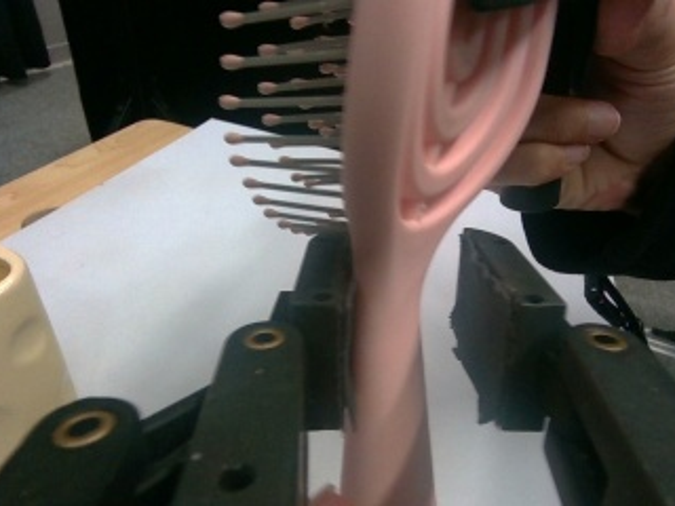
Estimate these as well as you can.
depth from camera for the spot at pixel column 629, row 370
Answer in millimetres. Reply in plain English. Somewhere near 62 mm.
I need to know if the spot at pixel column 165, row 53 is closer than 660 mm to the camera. No
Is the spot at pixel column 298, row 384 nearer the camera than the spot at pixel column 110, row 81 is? Yes
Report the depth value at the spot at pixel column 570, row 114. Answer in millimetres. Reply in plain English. Depth: 150 mm.
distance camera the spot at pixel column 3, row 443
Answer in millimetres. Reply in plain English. 205 mm.
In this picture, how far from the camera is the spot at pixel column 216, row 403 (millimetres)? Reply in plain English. Its depth is about 61 mm.
